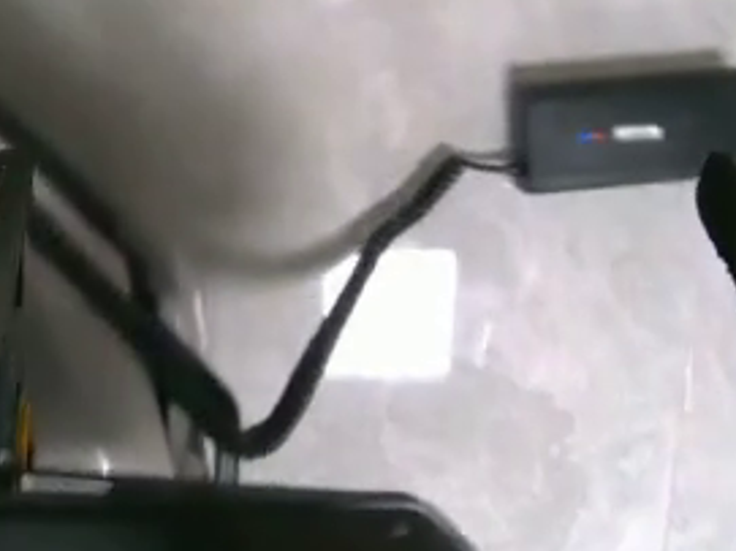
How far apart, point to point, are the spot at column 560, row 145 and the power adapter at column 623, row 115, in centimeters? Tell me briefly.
6.1 cm or so.
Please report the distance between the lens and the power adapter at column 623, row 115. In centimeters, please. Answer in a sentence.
I'd estimate 79.3 cm.
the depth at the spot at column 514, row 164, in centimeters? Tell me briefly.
About 82.9 cm from the camera.
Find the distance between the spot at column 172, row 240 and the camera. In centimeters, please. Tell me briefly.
Depth: 82.9 cm.
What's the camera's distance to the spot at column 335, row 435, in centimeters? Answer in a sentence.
That's 90.5 cm.
